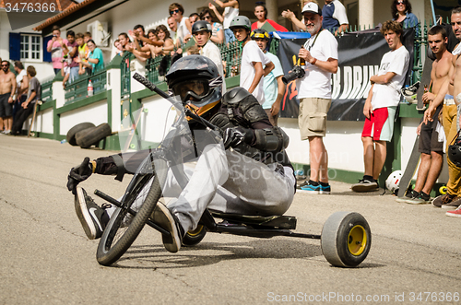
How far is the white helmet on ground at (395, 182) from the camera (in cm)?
799.6
